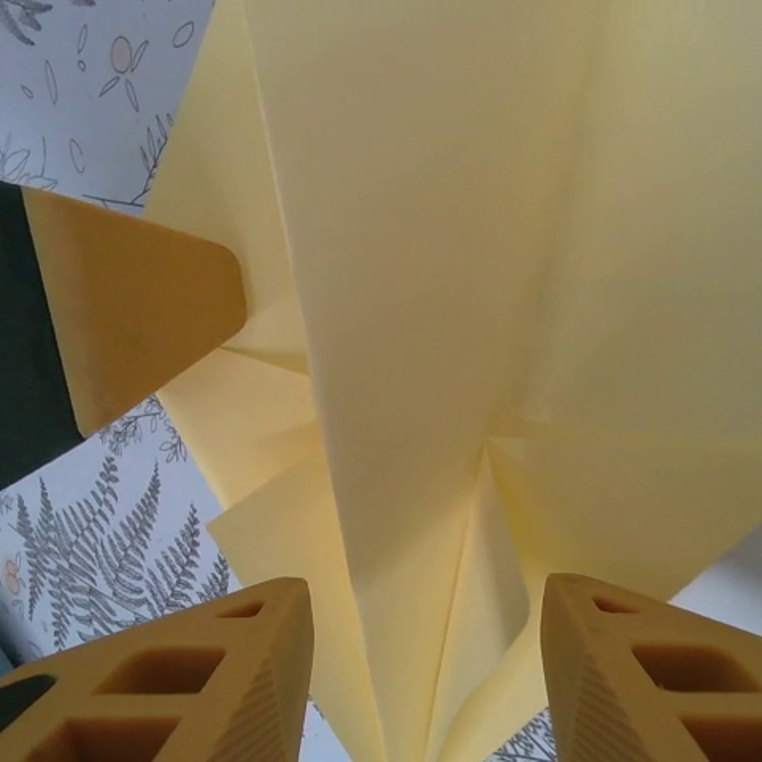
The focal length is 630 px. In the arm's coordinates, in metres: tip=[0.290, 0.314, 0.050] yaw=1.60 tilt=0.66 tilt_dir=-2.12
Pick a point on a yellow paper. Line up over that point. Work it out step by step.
Yellow paper: at (523, 223)
Spot straight below the gripper: (502, 552)
Error right in the picture ~ 0.003 m
Error up in the picture ~ 0.059 m
Picture right, in the arm's axes = (cos(yaw), sin(yaw)) = (cos(1.60), sin(1.60)) = (-0.029, 1.000)
Picture up, in the arm's axes = (-sin(yaw), cos(yaw)) = (-1.000, -0.029)
Move = error right * picture right + error up * picture up = 0.003 * (-0.029, 1.000) + 0.059 * (-1.000, -0.029) = (-0.059, 0.001) m
New position = tip + move = (0.290, 0.314) + (-0.059, 0.001) = (0.231, 0.315) m
Length of the move = sqrt((-0.059)**2 + 0.001**2) = 0.059 m
Already lined up (within 0.02 m)? 0.059 >= 0.02, so no
